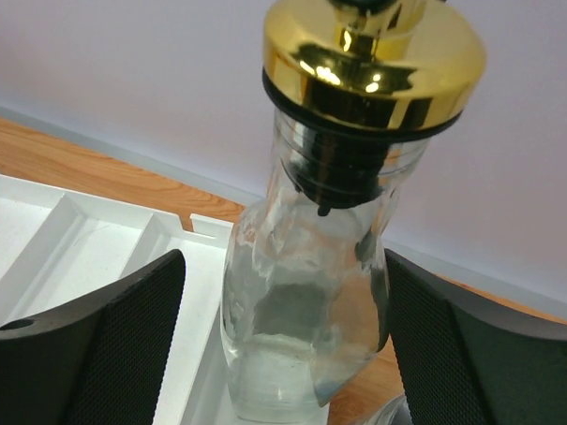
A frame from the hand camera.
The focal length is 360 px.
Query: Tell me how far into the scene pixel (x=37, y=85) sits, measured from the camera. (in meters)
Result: 0.384
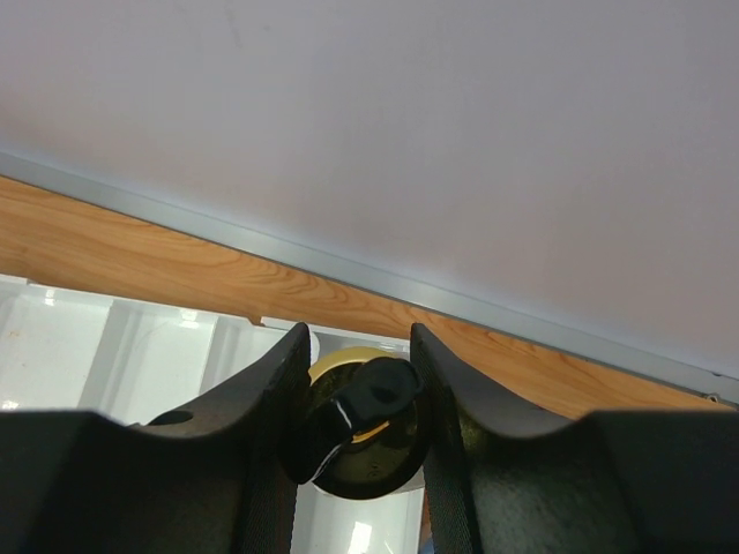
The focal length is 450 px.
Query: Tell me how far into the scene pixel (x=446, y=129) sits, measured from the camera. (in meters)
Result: 0.221
